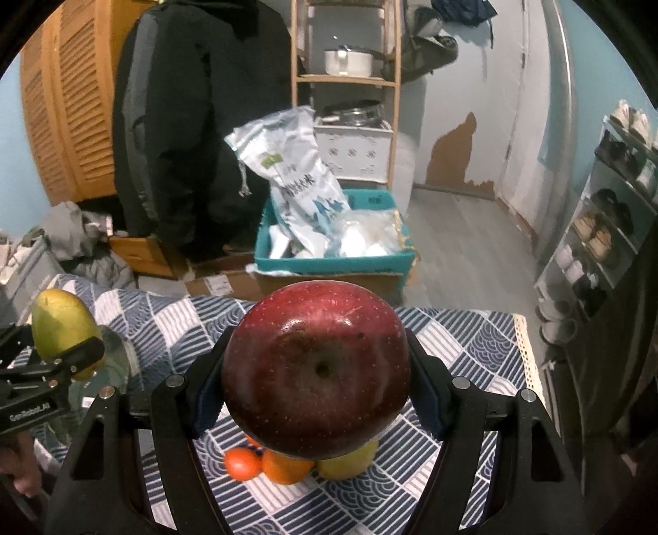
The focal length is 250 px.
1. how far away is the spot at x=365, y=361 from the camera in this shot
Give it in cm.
7.7
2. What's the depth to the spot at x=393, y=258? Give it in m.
0.536
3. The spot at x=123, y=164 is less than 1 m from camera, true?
Yes
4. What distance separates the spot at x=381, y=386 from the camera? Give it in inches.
2.9
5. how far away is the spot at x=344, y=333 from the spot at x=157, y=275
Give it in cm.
113.7
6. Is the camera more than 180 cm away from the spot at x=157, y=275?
No
